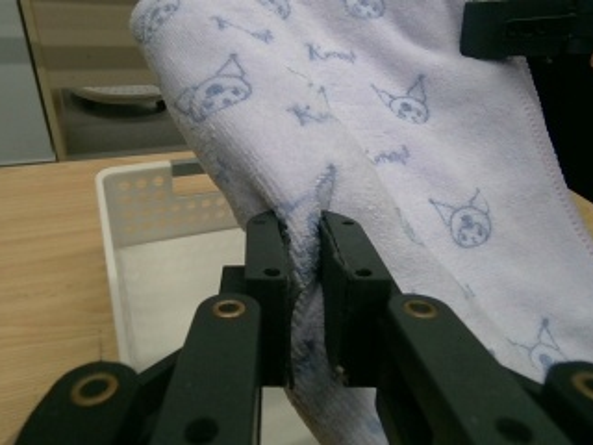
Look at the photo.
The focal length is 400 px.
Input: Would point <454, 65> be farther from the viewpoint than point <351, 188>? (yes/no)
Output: Yes.
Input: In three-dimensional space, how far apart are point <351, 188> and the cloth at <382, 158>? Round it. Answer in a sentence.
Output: I'd say 6 cm.
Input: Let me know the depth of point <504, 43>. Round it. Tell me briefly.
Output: 19 cm.
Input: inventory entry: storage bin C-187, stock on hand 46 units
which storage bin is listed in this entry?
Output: the storage bin listed is C-187.
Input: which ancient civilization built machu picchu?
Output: machu picchu was built by the inca.
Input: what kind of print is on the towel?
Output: blue cartoon faces and lettering
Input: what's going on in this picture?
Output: a black gripper is pinching a piece of printed fabric above a wooden surface, with a white container behind it.
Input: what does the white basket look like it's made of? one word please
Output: plastic
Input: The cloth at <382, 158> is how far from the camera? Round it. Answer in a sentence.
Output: The camera is 17 cm from the cloth at <382, 158>.
